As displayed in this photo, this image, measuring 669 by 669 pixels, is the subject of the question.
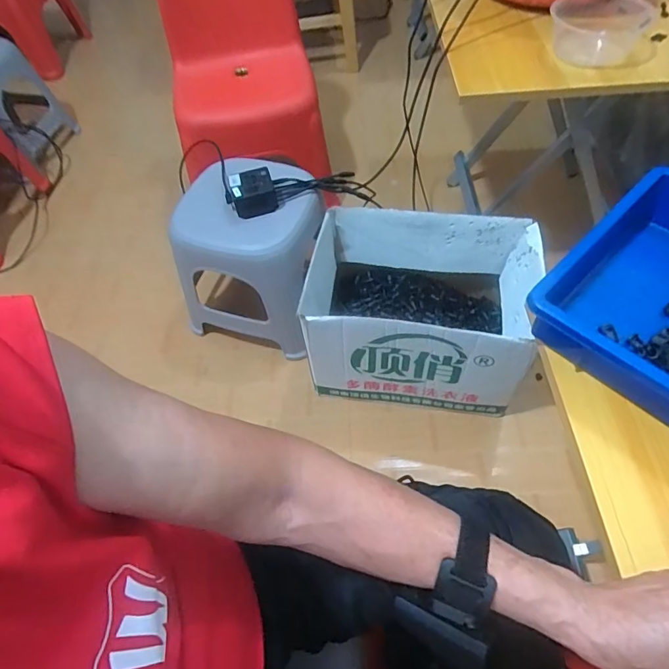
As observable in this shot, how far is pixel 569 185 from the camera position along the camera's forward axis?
4.278 ft

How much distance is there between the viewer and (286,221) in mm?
867

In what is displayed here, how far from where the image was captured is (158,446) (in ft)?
0.795

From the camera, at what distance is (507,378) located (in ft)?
2.634

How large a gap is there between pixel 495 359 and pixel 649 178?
0.358 meters

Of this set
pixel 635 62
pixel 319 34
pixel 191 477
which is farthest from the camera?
pixel 319 34

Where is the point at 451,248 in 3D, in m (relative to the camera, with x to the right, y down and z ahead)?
(0.233, -0.172, 0.916)

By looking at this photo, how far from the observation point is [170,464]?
0.807 ft

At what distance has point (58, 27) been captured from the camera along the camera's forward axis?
201.7 centimetres

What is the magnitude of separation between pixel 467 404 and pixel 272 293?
1.447 feet

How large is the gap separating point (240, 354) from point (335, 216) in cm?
39.8

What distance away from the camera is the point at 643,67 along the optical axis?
2.253 feet

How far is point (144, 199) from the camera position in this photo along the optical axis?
1.464m

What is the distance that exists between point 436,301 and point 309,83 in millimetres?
579

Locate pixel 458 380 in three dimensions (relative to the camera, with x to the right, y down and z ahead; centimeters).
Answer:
(22.5, 8.3, 83.4)

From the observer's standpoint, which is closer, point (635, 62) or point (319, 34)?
point (635, 62)

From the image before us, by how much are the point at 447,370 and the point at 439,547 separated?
0.536 metres

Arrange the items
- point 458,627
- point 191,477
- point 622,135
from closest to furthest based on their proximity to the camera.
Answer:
point 191,477
point 458,627
point 622,135

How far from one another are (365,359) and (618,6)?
2.438 ft

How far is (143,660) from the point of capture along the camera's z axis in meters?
0.234

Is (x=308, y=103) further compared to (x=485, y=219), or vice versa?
(x=308, y=103)

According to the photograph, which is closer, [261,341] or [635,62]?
[635,62]

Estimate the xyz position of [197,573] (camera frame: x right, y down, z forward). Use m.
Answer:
(-0.100, 0.175, 0.337)
